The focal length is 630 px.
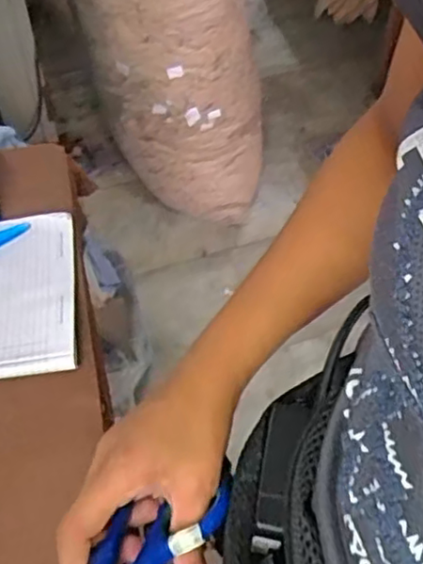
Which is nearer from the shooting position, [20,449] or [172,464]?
[172,464]

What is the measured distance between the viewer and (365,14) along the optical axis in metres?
1.816

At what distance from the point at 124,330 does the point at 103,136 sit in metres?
0.876

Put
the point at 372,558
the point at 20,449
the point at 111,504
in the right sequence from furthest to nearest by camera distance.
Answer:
1. the point at 20,449
2. the point at 111,504
3. the point at 372,558

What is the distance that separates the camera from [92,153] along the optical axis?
5.759ft

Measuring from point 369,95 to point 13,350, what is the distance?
74.74 inches

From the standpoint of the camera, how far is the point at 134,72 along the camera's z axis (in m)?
1.342

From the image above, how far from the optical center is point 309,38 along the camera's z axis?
2024mm

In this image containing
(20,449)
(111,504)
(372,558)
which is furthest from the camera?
(20,449)

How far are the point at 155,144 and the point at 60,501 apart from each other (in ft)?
3.821

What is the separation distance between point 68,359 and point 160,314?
1024 mm

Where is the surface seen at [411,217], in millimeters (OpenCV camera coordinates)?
(70, -23, 213)

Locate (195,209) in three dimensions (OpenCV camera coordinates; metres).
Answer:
(-0.038, -0.192, 1.641)

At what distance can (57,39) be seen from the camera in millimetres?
1868

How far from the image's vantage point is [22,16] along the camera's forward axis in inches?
67.46

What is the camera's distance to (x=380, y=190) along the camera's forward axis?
0.409 metres

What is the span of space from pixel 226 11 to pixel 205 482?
44.60 inches

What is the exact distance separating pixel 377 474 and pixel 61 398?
0.905ft

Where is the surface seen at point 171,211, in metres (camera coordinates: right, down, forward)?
(-0.100, -0.190, 1.670)

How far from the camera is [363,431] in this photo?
0.289 meters

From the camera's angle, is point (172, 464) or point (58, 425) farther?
point (58, 425)

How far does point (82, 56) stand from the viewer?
6.429 feet

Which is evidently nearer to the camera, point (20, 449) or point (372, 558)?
point (372, 558)
